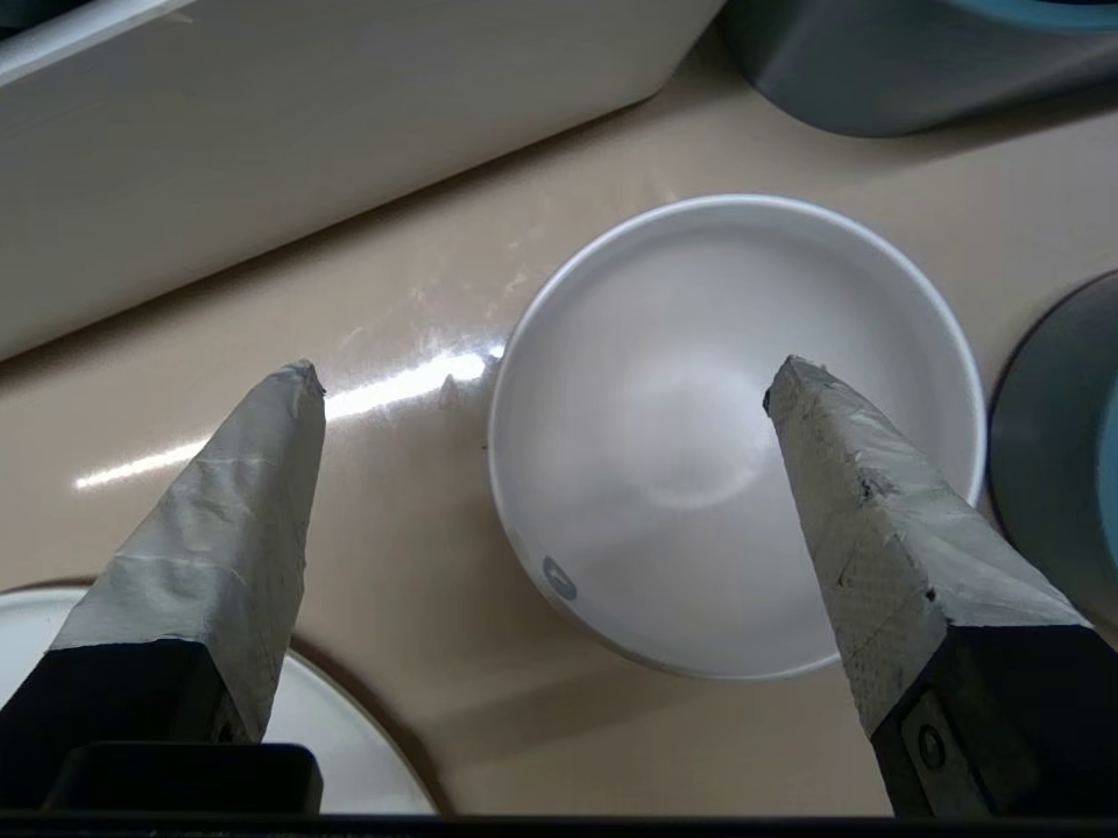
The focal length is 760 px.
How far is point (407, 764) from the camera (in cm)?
23.6
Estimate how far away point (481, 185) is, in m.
0.240
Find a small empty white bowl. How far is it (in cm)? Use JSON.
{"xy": [726, 432], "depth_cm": 24.0}
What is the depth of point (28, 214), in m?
0.138
